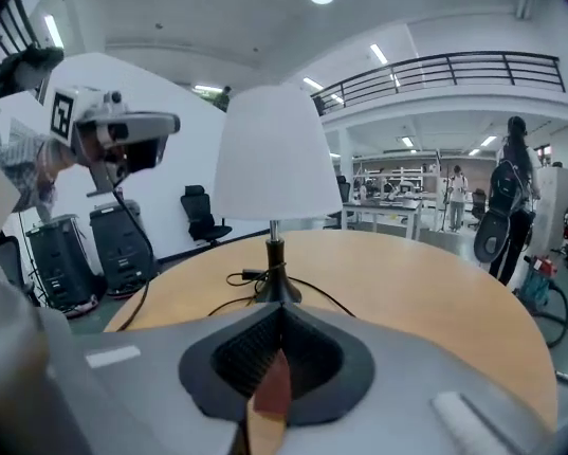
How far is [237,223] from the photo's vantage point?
295.7 cm

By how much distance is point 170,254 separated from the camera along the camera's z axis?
6.742 feet

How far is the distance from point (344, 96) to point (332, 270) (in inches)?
171.09

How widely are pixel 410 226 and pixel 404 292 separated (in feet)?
4.057

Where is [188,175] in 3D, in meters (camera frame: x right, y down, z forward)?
(-1.427, -0.784, 2.121)

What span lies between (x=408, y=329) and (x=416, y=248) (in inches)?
15.25

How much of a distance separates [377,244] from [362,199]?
1246 millimetres

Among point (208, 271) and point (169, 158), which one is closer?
point (208, 271)

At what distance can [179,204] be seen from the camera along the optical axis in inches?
81.32

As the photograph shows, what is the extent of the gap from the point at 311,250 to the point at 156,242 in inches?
90.57

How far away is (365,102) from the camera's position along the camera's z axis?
8.224 ft

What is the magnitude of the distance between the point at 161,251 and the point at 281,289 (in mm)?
2418

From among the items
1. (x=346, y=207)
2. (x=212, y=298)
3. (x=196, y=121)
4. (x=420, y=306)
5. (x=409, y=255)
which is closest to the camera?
(x=420, y=306)

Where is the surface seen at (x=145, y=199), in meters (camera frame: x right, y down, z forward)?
(-1.826, -0.367, 1.696)

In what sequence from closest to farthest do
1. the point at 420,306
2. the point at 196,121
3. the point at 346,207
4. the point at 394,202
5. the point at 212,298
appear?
the point at 420,306
the point at 212,298
the point at 394,202
the point at 346,207
the point at 196,121

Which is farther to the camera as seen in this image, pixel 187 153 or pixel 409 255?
pixel 187 153

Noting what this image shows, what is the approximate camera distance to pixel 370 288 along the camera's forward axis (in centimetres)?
30.8

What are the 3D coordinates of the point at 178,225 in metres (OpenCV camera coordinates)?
(-1.551, -0.021, 2.091)

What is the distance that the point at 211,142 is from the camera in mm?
2304

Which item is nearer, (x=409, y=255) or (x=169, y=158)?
(x=409, y=255)

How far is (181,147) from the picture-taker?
6.450ft

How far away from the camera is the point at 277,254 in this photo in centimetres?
28.8

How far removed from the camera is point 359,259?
1.443 ft
